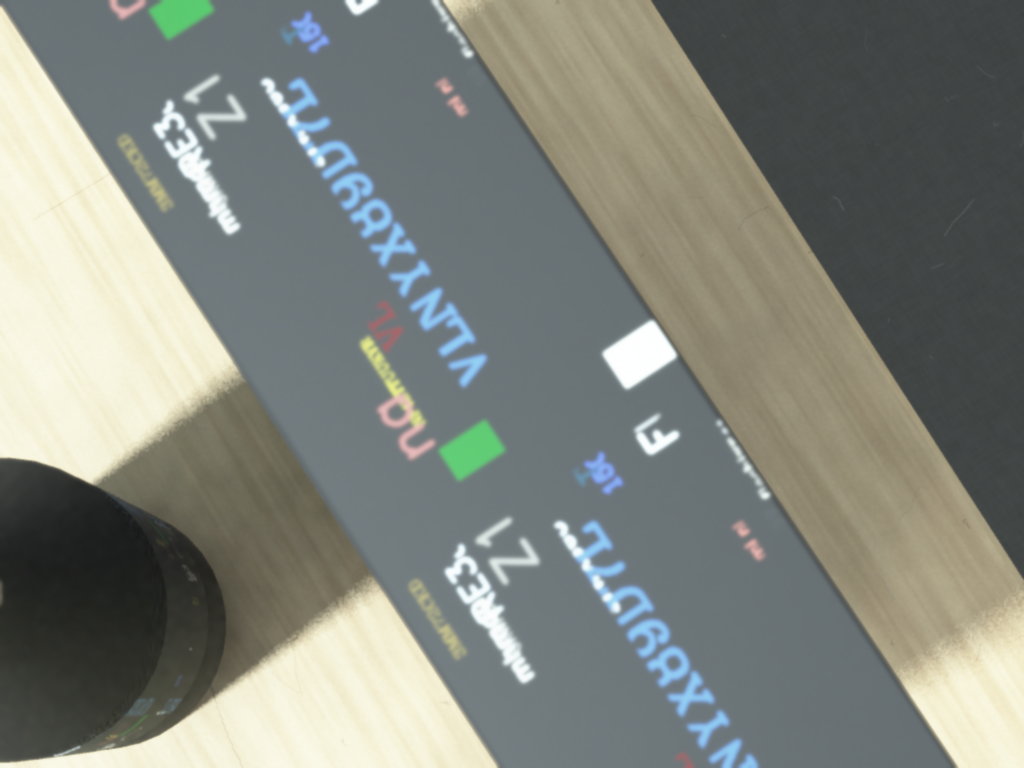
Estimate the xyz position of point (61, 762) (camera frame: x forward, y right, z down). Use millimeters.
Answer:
(658, -111, 93)

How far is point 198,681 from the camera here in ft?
2.07

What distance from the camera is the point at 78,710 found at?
0.51 meters

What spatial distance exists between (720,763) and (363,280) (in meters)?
0.09

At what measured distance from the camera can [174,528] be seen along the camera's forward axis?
2.145 ft

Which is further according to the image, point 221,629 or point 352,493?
point 221,629

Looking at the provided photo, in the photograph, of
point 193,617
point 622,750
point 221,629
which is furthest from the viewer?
point 221,629

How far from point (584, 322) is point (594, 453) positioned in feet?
0.06

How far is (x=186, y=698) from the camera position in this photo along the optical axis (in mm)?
627

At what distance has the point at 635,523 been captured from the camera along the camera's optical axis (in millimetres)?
378

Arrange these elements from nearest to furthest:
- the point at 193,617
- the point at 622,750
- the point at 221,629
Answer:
the point at 622,750
the point at 193,617
the point at 221,629

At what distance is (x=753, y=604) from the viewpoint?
37.7 cm

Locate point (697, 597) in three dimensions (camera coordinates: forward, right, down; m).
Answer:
(0.377, 0.026, 0.030)

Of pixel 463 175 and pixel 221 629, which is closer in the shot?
pixel 463 175

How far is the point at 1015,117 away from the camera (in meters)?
1.52

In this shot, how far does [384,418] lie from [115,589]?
0.482 feet

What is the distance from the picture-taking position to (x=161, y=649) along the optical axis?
54.6cm

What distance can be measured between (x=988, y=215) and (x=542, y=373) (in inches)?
46.04

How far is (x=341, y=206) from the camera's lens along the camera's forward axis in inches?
15.10

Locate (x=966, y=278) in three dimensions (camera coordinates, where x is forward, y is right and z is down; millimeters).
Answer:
(1512, 257, -60)

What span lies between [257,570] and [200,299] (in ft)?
0.94

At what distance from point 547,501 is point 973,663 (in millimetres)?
306
